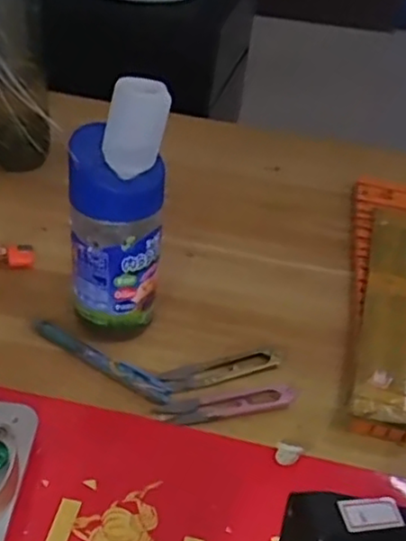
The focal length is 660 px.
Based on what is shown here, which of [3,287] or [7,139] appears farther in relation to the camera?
[7,139]

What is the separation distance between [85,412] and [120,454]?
0.151ft

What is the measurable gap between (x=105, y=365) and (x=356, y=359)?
194 mm

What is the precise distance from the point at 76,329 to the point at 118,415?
0.298ft

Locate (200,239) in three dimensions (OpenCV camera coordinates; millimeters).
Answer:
(-3, -26, 629)

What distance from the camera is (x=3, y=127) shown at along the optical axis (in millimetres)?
680

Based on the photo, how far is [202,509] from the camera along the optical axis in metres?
0.396

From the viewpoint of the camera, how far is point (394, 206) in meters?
0.673

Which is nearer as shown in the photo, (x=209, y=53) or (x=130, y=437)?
(x=130, y=437)

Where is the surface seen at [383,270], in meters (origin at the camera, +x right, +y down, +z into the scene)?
(0.155, 0.002, 0.587)

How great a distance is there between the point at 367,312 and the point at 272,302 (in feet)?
0.258

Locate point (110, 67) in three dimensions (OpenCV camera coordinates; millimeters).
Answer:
(-118, -250, 887)

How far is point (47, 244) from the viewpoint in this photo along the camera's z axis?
606 millimetres

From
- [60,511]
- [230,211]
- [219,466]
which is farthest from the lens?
[230,211]

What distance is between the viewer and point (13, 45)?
0.644m

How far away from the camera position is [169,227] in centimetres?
63.2

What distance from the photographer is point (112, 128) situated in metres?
0.429

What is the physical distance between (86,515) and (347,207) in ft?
1.401

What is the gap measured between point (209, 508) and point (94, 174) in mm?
227

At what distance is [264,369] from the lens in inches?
19.61

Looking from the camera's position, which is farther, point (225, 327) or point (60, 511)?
point (225, 327)

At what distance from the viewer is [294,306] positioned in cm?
56.3

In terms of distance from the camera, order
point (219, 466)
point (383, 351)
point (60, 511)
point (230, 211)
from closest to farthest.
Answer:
point (60, 511) → point (219, 466) → point (383, 351) → point (230, 211)
